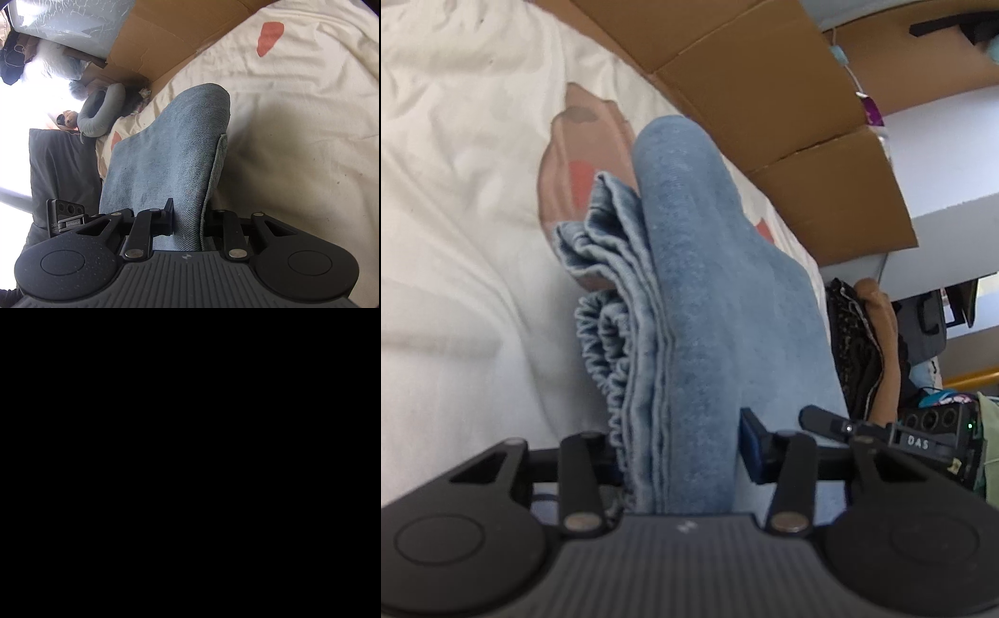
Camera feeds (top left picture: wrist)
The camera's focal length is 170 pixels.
nearer of the white sheet located at column 296, row 118 and the grey neck pillow located at column 102, row 111:
the white sheet
farther from viewpoint point column 266, row 79 vs point column 331, row 100:
point column 266, row 79
viewer distance to point column 97, row 165:
0.738 m
the grey neck pillow located at column 102, row 111 → point column 328, row 120 length:
0.697 m
distance from camera to point column 71, row 104:
0.783 m
point column 328, row 120 camera distance:
0.130 m
camera range to point column 125, row 59:
0.543 m
point column 233, row 230 camera range:
0.078 m
